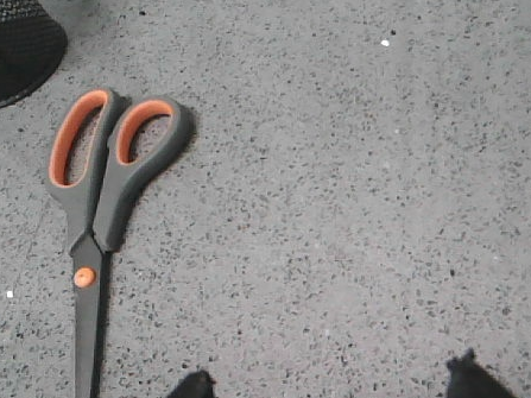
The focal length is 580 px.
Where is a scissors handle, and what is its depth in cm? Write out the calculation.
Pixel: (127, 175)
Opposite edges: (93, 223), (173, 100)
Apparent span = √((173 − 93)² + (223 − 100)²) = 147 px
Actual span ≈ 8.1 cm
Depth = focal length × actual span / apparent span = 580 × 8.1 / 147 = 32.0 cm
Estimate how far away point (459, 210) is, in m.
0.265
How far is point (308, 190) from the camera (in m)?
0.288
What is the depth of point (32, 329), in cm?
28.2
